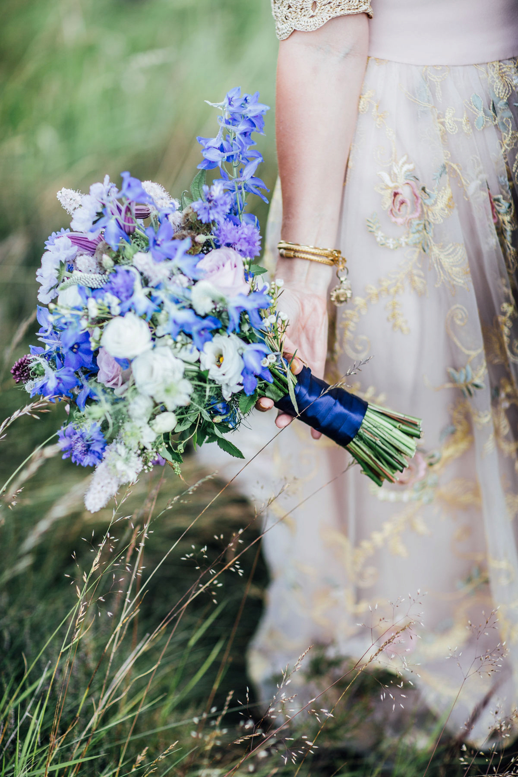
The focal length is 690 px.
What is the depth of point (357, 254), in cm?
87.2
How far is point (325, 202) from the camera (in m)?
0.822
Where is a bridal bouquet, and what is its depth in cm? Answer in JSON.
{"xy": [178, 325], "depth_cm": 56.4}
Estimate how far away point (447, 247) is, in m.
0.822
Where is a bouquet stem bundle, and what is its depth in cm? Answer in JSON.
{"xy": [352, 424], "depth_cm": 73.4}
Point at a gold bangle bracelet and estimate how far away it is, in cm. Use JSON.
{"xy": [322, 259], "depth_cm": 83.4}
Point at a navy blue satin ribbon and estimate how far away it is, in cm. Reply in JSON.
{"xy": [325, 408], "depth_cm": 72.0}
